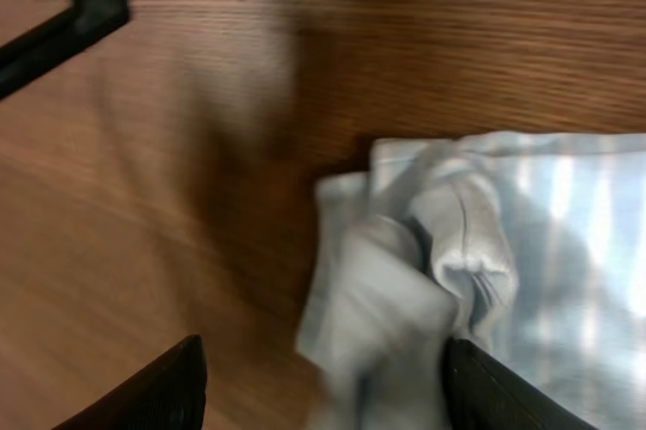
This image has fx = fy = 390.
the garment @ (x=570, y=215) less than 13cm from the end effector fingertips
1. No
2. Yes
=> 2
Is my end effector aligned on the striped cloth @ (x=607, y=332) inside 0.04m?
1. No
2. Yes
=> 1
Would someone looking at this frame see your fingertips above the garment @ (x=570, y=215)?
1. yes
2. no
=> 2
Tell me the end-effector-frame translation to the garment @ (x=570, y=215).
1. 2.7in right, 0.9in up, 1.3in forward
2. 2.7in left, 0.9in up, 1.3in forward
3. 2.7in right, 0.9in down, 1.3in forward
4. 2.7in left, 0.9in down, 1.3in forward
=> 1
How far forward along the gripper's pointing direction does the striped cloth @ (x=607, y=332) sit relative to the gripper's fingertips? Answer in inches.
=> 0.6in
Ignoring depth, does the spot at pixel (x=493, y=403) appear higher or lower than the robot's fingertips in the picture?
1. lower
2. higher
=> 1
